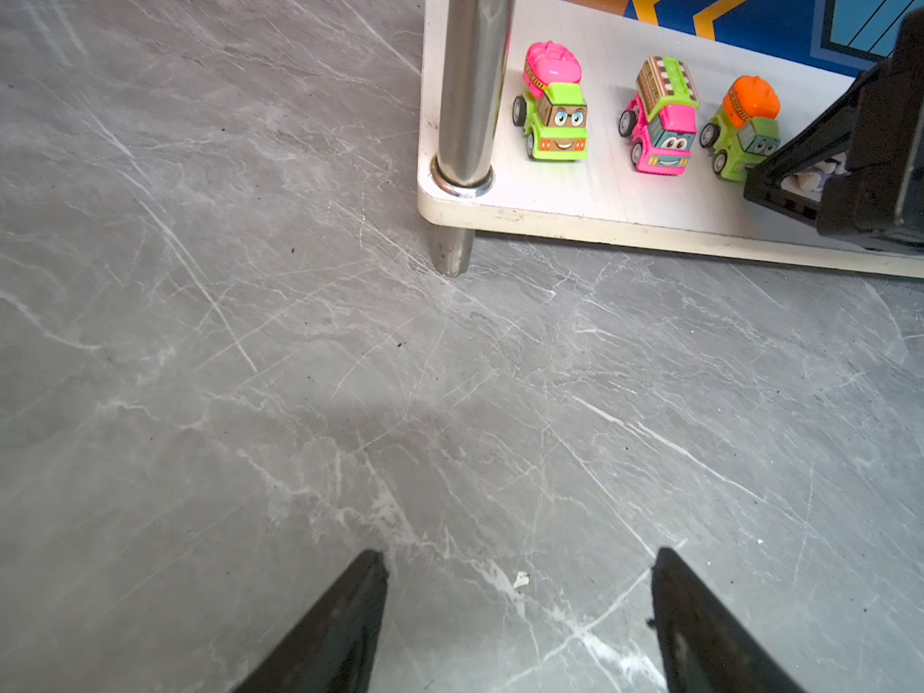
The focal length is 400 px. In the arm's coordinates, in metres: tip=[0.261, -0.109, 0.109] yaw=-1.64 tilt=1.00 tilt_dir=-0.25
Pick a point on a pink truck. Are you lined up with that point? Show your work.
Pink truck: pixel (660, 116)
Going straight down, the gripper lands at: (466, 574)
Offset right in the picture ≈ 0.077 m
Offset up in the picture ≈ 0.196 m
Picture right, in the arm's axes = (cos(yaw), sin(yaw)) = (cos(-1.64), sin(-1.64)) = (-0.069, -0.998)
Picture up, in the arm's axes = (-sin(yaw), cos(yaw)) = (0.998, -0.069)
Move = offset right * picture right + offset up * picture up = 0.077 * (-0.069, -0.998) + 0.196 * (0.998, -0.069) = (0.190, -0.090) m
Goal = tip + move = (0.261, -0.109) + (0.190, -0.090) = (0.451, -0.199) m
Length of the move = sqrt(0.190^2 + (-0.090)^2) = 0.210 m
Lined up (within 0.02 m)? 0.210 >= 0.02, so no
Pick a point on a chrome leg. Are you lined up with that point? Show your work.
Chrome leg: pixel (457, 177)
Going straight down, the gripper lands at: (466, 574)
Offset right in the picture ≈ -0.022 m
Offset up in the picture ≈ 0.151 m
Picture right, in the arm's axes = (cos(yaw), sin(yaw)) = (cos(-1.64), sin(-1.64)) = (-0.069, -0.998)
Picture up, in the arm's axes = (-sin(yaw), cos(yaw)) = (0.998, -0.069)
Move = offset right * picture right + offset up * picture up = -0.022 * (-0.069, -0.998) + 0.151 * (0.998, -0.069) = (0.152, 0.012) m
Goal = tip + move = (0.261, -0.109) + (0.152, 0.012) = (0.413, -0.097) m
Length of the move = sqrt(0.152^2 + 0.012^2) = 0.152 m
Lined up (within 0.02 m)? 0.152 >= 0.02, so no
